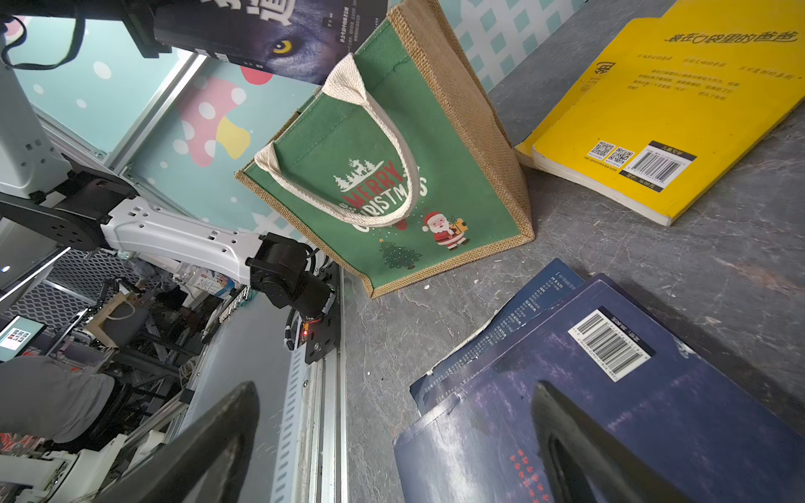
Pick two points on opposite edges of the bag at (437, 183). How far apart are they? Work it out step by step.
Actual size ≈ 24.7 cm
Opposite edges: (326, 81), (508, 248)
Apparent size = sqrt((508 - 326)^2 + (248 - 81)^2) = 247 px
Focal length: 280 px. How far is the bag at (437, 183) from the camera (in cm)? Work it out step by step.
Distance = focal length * actual size / apparent size = 280 * 24.7 / 247 = 28.0 cm
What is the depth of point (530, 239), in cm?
30.9
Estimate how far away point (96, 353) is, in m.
2.378
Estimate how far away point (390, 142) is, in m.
0.265
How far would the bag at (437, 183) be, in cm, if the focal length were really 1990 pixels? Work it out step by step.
Distance = focal length * actual size / apparent size = 1990 * 24.7 / 247 = 199.0 cm
